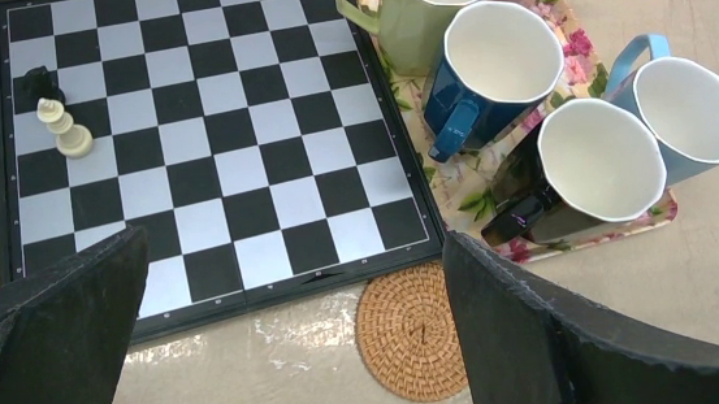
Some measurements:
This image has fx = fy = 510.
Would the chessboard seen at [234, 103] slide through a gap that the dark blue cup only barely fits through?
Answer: no
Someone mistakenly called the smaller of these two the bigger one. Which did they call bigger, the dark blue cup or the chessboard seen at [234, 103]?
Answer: the dark blue cup
